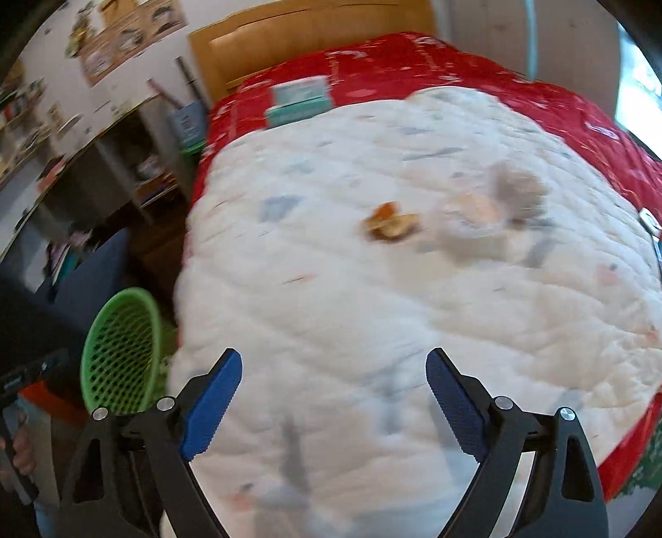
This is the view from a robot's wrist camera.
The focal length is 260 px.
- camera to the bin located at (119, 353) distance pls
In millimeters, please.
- The range from the camera to the bin located at (119, 353) is 407mm.
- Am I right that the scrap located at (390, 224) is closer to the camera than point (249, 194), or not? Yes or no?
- yes
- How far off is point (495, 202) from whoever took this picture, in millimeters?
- From the viewpoint of this photo, point (495, 202) is 194mm away.
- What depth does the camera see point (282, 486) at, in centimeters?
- In camera coordinates, point (282, 486) has a depth of 12.0cm.
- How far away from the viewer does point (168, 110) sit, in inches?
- Relative to the camera, point (168, 110) sits at a depth of 50.5in.
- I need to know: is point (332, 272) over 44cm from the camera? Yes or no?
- no
